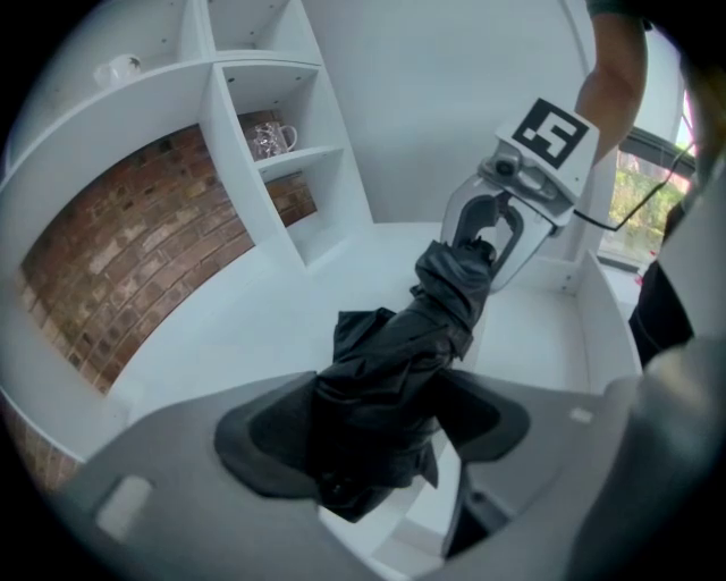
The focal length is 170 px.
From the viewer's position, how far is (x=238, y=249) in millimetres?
488

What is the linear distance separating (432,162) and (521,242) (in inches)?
26.11

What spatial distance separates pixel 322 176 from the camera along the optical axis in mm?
502

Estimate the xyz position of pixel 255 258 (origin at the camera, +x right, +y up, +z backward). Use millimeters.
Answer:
(-350, 92, -464)

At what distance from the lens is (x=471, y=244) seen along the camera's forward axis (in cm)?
19.2

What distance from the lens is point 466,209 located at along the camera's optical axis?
163 mm

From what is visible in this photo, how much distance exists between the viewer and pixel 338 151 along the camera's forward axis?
40.2cm

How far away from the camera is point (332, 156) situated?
1.402 ft

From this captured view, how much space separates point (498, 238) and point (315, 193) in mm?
762

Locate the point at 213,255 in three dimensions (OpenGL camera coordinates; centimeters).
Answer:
(-49.3, 10.2, -42.6)

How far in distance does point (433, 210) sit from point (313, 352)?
76.0 centimetres

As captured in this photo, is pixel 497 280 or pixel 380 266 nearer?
pixel 497 280

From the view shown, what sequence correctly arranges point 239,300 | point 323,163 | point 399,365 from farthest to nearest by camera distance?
point 323,163, point 239,300, point 399,365

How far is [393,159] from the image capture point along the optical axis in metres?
0.65

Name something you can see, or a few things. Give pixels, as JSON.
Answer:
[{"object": "glass mug", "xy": [270, 140]}]

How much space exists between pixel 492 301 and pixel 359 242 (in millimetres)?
349

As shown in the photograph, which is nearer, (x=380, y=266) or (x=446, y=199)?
(x=380, y=266)

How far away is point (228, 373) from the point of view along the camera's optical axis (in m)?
0.22
